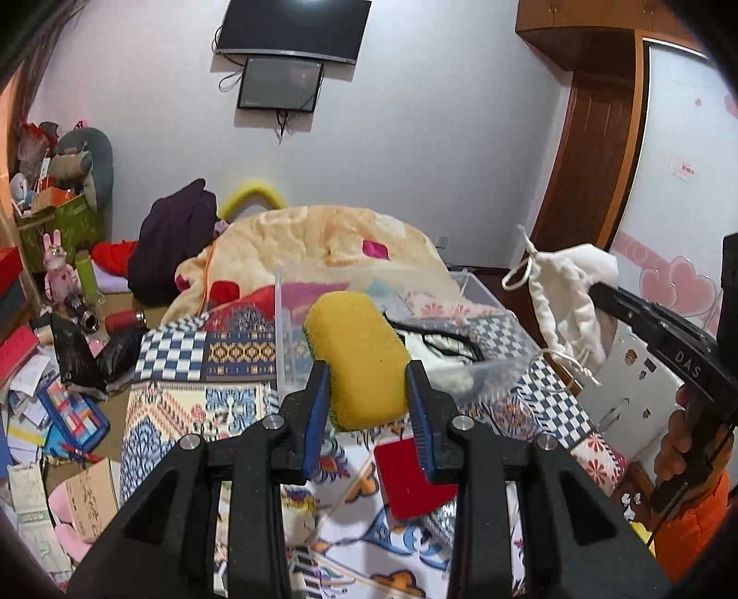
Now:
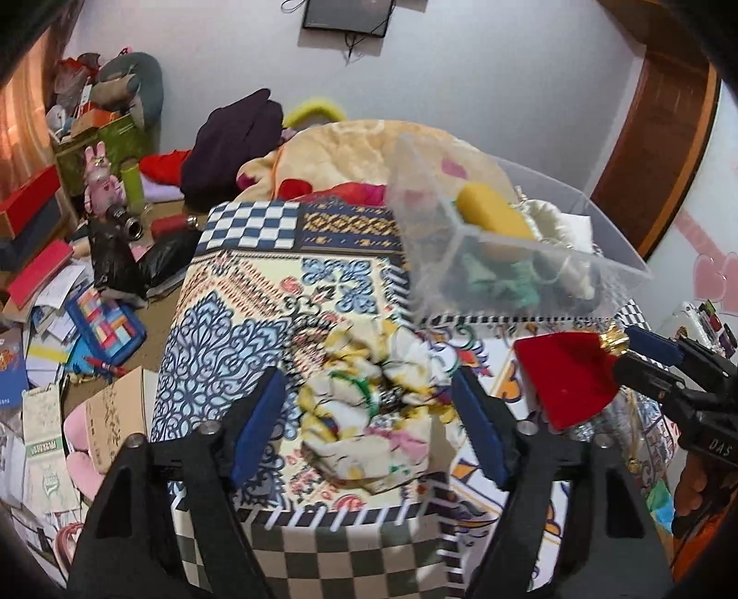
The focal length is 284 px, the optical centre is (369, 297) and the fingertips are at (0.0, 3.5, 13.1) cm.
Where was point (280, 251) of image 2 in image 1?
[190, 382]
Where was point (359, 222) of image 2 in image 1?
[251, 349]
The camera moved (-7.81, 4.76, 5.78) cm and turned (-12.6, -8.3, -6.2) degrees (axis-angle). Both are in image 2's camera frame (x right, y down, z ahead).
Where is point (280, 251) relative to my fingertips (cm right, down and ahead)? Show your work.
Same point in image 1: (190, 382)
Lens distortion: too large to triangulate
Depth by eye ≈ 21.0 cm
Right of the camera ≈ -6.9 cm
Down from the camera ≈ -3.6 cm
From the fingertips = (right, down, depth) − fingertips = (-6.9, -3.6, 21.0) − (0.0, 3.5, 13.1) = (-6.9, -7.1, 7.9) cm
Between the fingers? no
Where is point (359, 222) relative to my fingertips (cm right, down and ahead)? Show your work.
Same point in image 1: (251, 349)
Lens distortion: too large to triangulate
Depth by eye ≈ 25.1 cm
Right of the camera ≈ -1.0 cm
Down from the camera ≈ -6.8 cm
From the fingertips = (right, down, depth) − fingertips = (-1.0, -6.8, 25.1) − (0.0, 3.5, 13.1) = (-1.0, -10.3, 12.0) cm
Between the fingers? no
